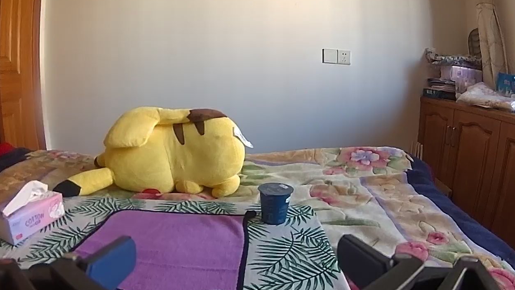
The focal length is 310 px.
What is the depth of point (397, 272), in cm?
7.6
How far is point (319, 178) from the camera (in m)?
0.88
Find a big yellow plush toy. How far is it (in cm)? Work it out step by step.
Position in the image: (162, 149)
Endpoints: (152, 188), (153, 107)
Span in pixels = sqrt((153 - 152)**2 + (188 - 107)**2) = 81 px
Actual span ~ 21.5 cm
Depth = focal length * actual span / span in pixels = 310 * 21.5 / 81 = 82.3 cm
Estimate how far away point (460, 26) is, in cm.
146.9
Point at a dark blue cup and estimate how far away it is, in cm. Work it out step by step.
Position in the image: (274, 194)
Endpoints: (275, 182), (275, 224)
Span in pixels = 224 - 182 = 42 px
Actual span ~ 8.1 cm
Depth = focal length * actual span / span in pixels = 310 * 8.1 / 42 = 59.8 cm
